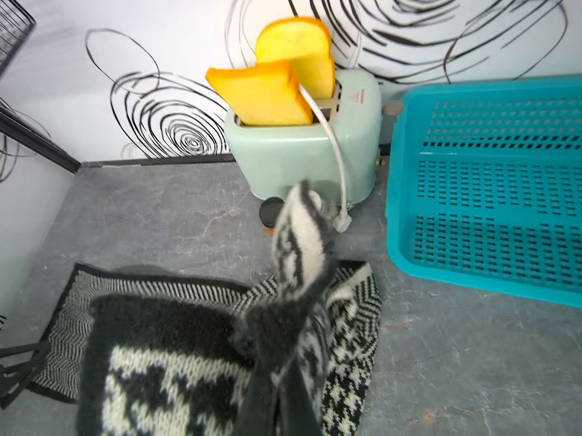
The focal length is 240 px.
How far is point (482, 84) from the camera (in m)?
0.334
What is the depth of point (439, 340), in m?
0.329
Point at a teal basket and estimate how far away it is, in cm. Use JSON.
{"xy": [393, 169], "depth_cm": 33.0}
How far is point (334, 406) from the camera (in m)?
0.333
